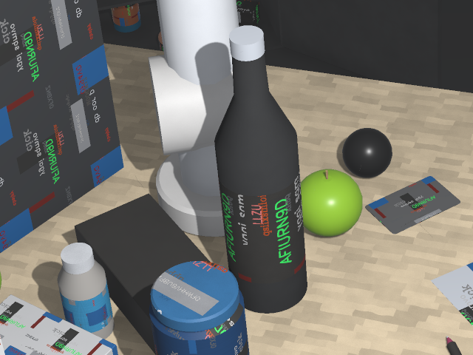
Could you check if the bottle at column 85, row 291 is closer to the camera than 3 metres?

yes

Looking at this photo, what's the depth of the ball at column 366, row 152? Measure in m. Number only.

1.59

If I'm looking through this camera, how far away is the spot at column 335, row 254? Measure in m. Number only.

1.54

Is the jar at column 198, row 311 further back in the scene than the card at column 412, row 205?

no

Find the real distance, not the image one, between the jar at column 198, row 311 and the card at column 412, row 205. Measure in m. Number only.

0.37

